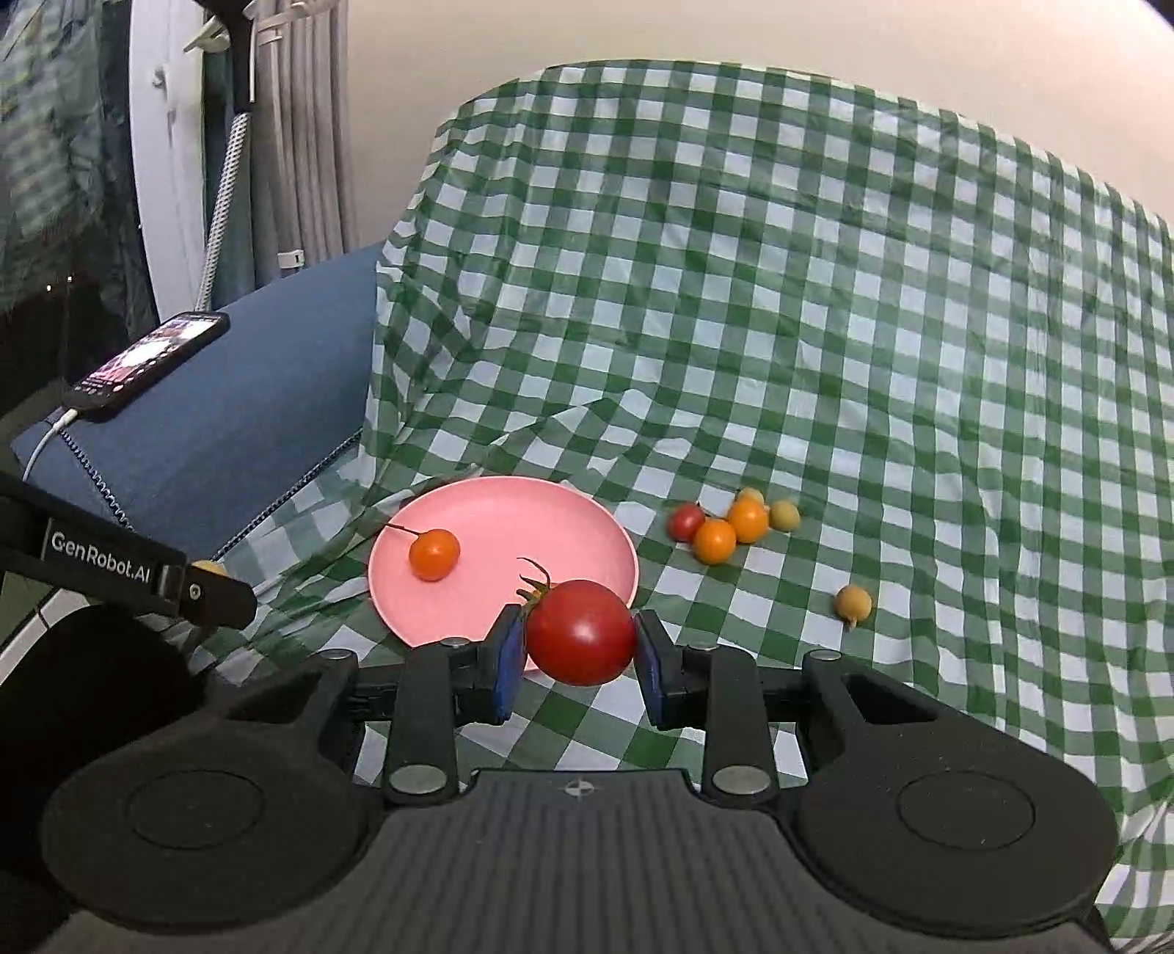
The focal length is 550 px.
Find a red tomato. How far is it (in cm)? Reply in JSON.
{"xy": [582, 632], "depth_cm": 13.0}
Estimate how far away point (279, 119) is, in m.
0.612
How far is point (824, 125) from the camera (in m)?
0.528
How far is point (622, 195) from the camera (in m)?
0.623
